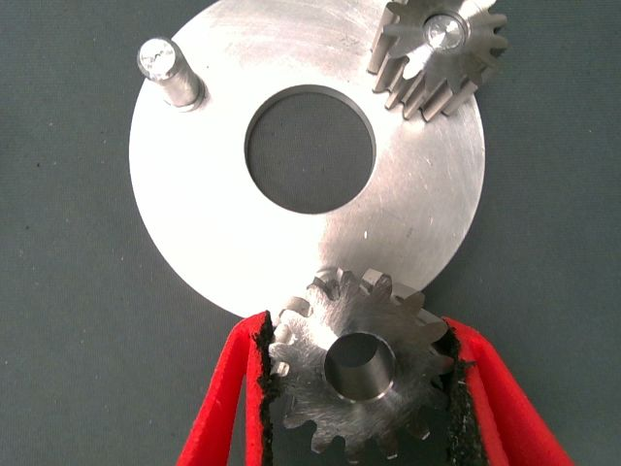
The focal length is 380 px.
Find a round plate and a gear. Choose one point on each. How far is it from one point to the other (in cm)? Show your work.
Round plate: at (223, 233), depth ≈ 13.7 cm
Gear: at (356, 374), depth ≈ 8.7 cm
Gap in the image plane ≈ 5.4 cm
Depth gap = 13.7 - 8.7 = 5.0 cm
Total distance = sqrt(gap in the image plane^2 + depth gap^2) = sqrt(5.4^2 + 5.0^2) = 7.4 cm
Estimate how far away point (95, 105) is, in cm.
14.3
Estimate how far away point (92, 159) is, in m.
0.14
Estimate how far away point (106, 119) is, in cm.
14.3
